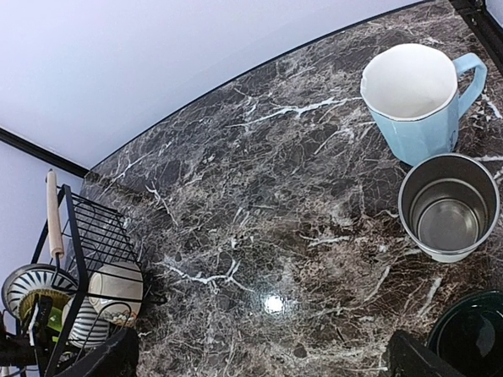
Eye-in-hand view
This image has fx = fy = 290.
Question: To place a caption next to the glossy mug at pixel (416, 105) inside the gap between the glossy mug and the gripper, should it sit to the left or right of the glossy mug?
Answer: Left.

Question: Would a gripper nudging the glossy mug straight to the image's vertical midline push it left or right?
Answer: Left.

